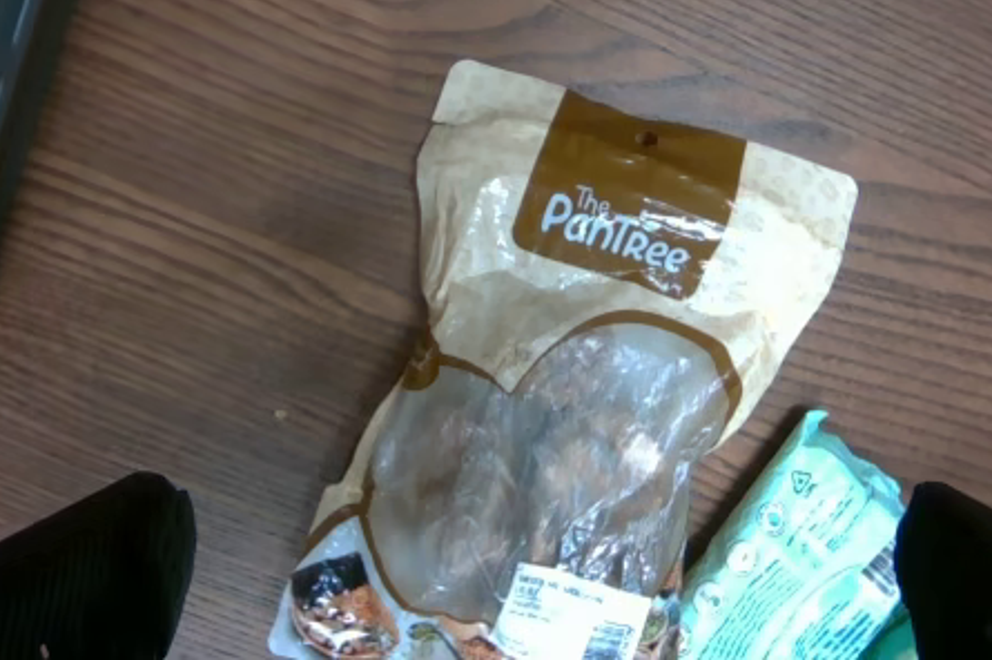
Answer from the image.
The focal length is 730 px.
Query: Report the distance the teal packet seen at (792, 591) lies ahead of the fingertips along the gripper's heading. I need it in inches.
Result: around 4.6 in
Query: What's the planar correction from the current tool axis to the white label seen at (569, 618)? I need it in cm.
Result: right by 1.2 cm and down by 14.8 cm
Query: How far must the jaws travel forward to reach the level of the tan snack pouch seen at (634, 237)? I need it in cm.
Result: around 15.8 cm
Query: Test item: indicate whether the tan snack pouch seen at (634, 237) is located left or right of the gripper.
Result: right
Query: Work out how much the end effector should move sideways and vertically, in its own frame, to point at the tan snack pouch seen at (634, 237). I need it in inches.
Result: right by 1.4 in and down by 1.2 in
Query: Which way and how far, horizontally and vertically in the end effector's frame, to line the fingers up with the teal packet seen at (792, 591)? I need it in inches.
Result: right by 3.8 in and down by 6.2 in
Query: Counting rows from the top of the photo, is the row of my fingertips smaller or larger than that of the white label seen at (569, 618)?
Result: smaller
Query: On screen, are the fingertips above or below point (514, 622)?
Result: above
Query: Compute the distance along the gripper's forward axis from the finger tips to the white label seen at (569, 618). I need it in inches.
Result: around 3.9 in
